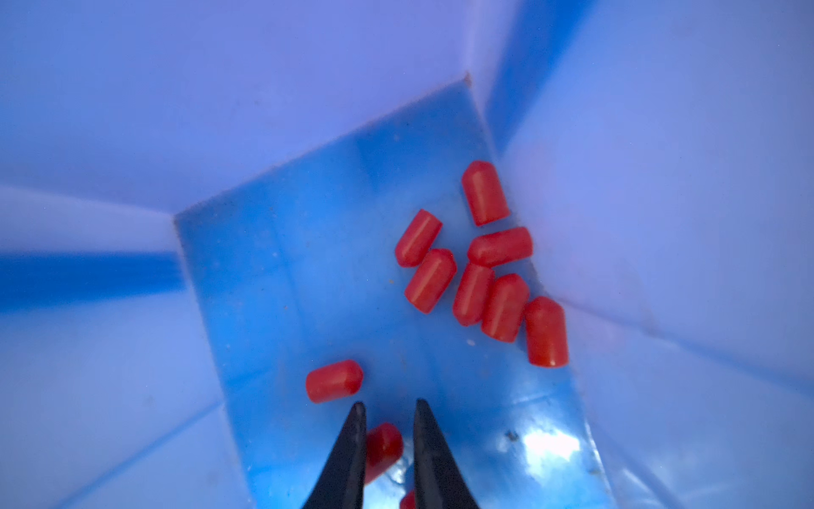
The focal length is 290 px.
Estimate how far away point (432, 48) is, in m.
0.082
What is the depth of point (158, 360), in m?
0.096
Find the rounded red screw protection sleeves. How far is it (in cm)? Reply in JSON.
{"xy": [474, 294], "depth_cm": 9.2}
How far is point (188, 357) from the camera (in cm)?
10.6
